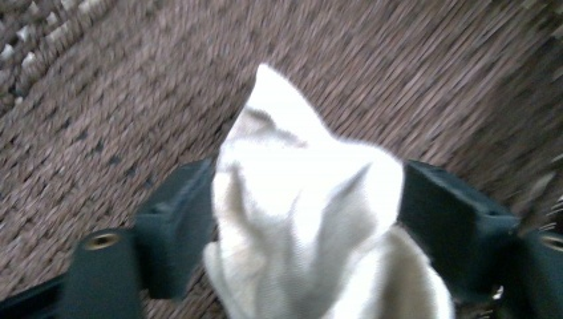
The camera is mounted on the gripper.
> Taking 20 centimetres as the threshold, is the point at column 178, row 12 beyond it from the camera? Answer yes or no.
No
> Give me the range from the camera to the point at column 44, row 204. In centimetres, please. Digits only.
15.2
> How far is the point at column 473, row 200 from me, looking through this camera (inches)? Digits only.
2.9
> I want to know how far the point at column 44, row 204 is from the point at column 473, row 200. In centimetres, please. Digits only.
19.2
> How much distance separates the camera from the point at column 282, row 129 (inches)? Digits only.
5.6
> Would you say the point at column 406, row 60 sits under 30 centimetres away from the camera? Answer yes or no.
Yes
